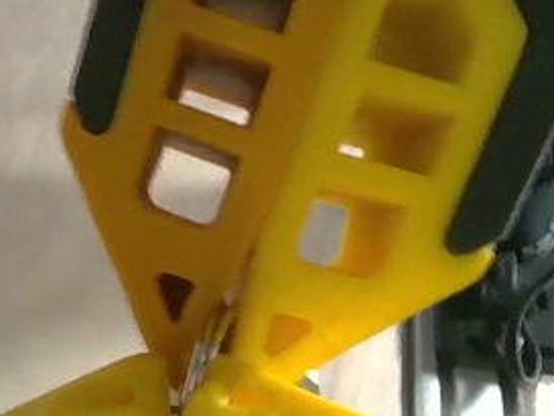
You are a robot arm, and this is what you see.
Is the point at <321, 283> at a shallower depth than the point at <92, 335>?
yes
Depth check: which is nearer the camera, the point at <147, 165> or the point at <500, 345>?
the point at <147, 165>
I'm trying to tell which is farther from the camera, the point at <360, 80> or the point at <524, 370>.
the point at <524, 370>
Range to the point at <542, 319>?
459 mm
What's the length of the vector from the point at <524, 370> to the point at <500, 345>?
16 mm
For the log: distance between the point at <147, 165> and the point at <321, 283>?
24 mm
